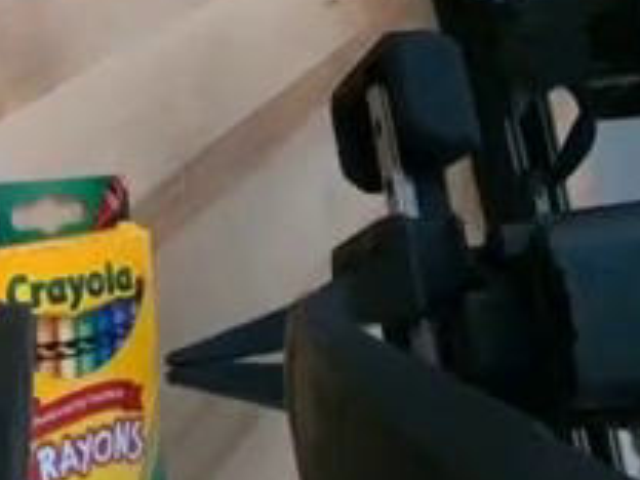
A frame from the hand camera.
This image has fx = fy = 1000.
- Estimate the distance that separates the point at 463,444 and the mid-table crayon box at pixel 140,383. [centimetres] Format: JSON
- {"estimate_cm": 22.5}
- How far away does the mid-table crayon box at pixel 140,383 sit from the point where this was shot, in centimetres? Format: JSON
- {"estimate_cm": 29.3}
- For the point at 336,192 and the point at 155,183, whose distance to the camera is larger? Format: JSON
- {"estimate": "point at 336,192"}
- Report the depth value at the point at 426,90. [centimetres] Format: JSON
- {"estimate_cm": 31.5}
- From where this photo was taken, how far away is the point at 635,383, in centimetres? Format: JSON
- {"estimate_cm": 26.8}
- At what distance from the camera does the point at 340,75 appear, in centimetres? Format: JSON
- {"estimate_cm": 42.5}
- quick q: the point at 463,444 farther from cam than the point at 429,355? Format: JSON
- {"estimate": false}
